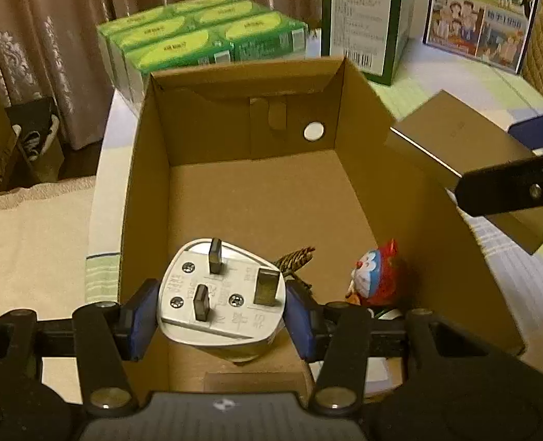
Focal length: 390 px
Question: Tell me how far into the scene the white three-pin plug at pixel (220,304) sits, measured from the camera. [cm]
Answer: 14.1

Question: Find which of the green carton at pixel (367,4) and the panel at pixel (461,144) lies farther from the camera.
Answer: green carton

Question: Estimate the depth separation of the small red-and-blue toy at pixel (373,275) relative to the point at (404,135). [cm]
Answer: 12.3

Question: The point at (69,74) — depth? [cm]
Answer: 137.6

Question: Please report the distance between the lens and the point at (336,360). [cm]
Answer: 7.7

